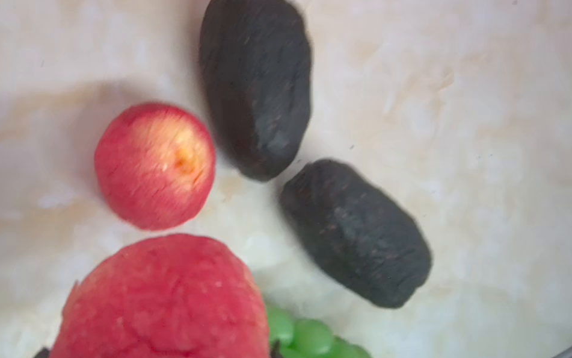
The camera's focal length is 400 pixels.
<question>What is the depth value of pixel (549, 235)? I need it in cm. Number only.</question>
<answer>40.3</answer>
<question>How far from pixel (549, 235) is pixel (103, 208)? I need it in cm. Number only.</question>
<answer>35.9</answer>
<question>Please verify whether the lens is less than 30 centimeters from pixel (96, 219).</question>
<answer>Yes.</answer>
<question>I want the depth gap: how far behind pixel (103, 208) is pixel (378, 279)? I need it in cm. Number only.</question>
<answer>5.0</answer>
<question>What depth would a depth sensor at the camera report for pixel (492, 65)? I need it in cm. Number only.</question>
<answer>37.7</answer>
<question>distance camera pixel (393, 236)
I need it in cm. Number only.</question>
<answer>22.9</answer>
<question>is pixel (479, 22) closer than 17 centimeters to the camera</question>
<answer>No.</answer>
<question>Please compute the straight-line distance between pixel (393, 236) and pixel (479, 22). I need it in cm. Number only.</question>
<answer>22.3</answer>
